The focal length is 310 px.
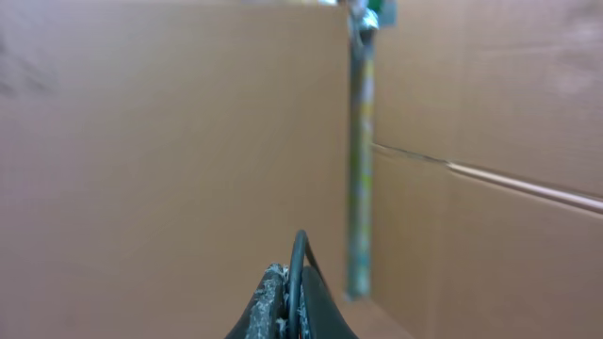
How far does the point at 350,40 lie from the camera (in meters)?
0.646

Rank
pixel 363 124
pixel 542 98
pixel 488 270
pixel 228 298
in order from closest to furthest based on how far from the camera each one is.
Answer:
1. pixel 542 98
2. pixel 488 270
3. pixel 228 298
4. pixel 363 124

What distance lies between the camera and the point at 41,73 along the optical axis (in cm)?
42.2

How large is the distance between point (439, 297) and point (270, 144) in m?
0.476

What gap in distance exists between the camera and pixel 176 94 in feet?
1.669

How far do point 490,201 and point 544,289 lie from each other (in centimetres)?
14.4

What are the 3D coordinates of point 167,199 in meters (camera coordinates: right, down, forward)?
(-0.235, 0.056, 0.545)

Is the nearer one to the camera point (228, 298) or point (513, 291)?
point (513, 291)

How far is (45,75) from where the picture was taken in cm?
42.4

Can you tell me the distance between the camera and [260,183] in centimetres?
62.5

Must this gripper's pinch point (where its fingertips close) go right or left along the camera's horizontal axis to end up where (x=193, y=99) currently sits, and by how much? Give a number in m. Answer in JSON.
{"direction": "left", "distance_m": 0.180}

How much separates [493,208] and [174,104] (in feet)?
1.813

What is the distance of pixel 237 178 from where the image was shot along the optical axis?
599 millimetres

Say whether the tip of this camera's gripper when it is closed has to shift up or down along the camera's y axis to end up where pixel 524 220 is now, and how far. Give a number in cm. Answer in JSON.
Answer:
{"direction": "down", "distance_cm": 4.5}

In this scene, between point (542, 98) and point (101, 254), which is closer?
point (542, 98)

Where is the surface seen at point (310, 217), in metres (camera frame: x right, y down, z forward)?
(0.027, 0.113, 0.707)

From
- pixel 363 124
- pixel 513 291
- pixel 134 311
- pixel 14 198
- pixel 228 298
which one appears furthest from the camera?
pixel 363 124

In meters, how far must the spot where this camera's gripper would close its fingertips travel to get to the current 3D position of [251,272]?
0.614

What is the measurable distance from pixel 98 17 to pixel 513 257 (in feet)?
2.378

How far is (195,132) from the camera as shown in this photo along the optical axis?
538 mm

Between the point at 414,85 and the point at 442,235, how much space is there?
29.8 cm

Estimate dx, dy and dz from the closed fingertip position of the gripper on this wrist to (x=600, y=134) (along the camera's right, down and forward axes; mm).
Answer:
(356, -75, 262)

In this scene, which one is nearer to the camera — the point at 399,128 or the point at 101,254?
the point at 101,254

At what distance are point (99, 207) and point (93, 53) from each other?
0.242 meters

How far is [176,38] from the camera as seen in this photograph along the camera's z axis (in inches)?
19.14

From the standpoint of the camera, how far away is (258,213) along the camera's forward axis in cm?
64.0

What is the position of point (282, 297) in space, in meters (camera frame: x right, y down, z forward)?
(-0.004, 0.030, 0.072)
